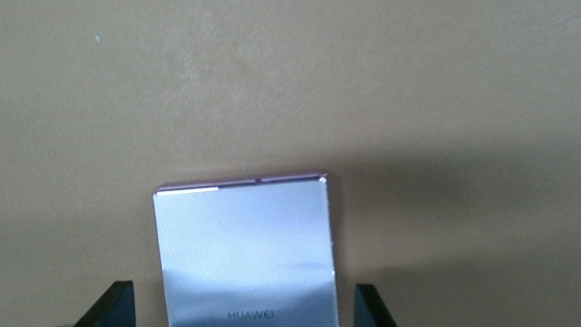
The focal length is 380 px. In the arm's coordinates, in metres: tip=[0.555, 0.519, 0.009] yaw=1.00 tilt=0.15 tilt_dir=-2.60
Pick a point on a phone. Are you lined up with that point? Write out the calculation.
Phone: pixel (245, 245)
Where the gripper would land: (248, 293)
Offset right in the picture ≈ -0.001 m
Offset up in the picture ≈ 0.022 m
Picture right, in the arm's axes = (cos(yaw), sin(yaw)) = (cos(1.00), sin(1.00)) = (0.540, 0.841)
Picture up, in the arm's axes = (-sin(yaw), cos(yaw)) = (-0.841, 0.540)
Move = offset right * picture right + offset up * picture up = -0.001 * (0.540, 0.841) + 0.022 * (-0.841, 0.540) = (-0.019, 0.011) m
New position = tip + move = (0.555, 0.519) + (-0.019, 0.011) = (0.536, 0.530) m
Distance to move = sqrt((-0.019)^2 + 0.011^2) = 0.022 m
Lined up (within 0.02 m)? 0.022 >= 0.02, so no
